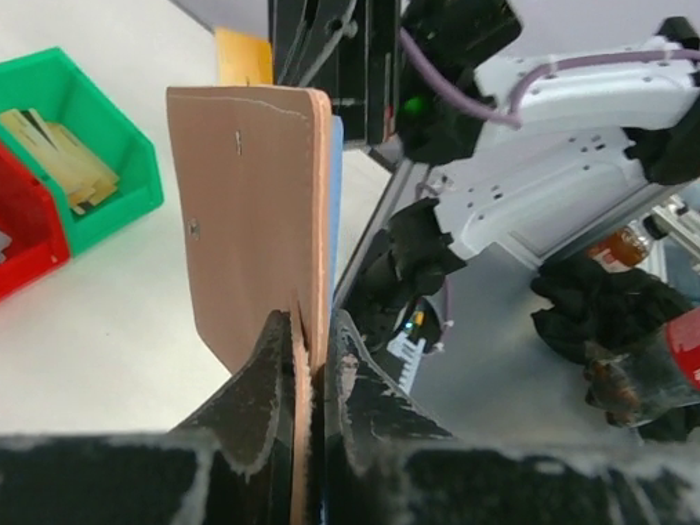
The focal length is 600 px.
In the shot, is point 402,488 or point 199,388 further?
point 199,388

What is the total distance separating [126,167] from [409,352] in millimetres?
386

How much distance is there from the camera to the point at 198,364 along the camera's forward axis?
56.8 cm

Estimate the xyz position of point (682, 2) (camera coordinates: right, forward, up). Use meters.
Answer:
(0.396, 0.718, 0.311)

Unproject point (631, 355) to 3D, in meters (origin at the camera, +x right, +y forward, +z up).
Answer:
(0.392, 0.855, -0.129)

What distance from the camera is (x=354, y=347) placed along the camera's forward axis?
114 mm

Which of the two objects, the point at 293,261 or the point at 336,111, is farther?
the point at 336,111

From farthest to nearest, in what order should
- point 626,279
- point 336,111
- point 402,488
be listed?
point 626,279
point 336,111
point 402,488

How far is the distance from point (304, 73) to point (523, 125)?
238 millimetres

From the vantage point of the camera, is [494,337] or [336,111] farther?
[494,337]

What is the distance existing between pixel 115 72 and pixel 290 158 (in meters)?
0.676

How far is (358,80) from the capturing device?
12.44 inches

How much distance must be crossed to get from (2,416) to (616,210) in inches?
32.84

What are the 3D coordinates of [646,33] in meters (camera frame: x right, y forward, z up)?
(0.370, 0.751, 0.286)

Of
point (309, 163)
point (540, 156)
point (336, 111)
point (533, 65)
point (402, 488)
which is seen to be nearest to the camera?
point (402, 488)

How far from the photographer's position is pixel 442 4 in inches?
14.25

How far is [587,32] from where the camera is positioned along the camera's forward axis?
2.523ft

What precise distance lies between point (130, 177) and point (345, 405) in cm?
57.0

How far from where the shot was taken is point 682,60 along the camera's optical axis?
0.480 metres

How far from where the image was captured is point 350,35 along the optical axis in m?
0.304

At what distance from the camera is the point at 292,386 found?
0.318 ft

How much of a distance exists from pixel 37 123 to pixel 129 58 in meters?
0.186

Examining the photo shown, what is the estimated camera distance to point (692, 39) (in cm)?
49.3
